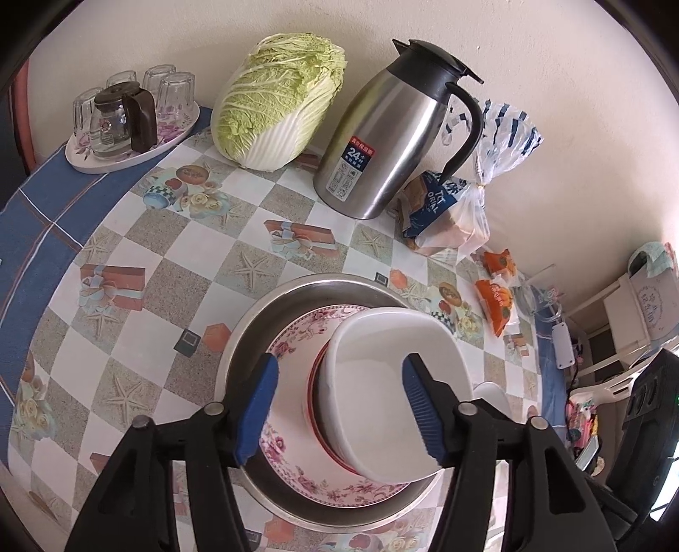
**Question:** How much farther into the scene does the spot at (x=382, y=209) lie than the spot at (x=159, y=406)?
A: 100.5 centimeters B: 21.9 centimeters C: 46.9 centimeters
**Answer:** B

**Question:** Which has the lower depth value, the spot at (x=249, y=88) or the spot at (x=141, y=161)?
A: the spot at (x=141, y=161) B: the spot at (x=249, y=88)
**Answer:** B

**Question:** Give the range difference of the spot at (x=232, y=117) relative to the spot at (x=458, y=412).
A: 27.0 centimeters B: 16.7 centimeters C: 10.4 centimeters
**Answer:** B

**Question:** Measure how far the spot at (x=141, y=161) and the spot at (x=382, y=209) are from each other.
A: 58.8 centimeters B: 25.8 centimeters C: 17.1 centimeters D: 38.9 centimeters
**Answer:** D

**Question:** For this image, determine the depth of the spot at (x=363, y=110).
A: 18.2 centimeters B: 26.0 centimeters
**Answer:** B

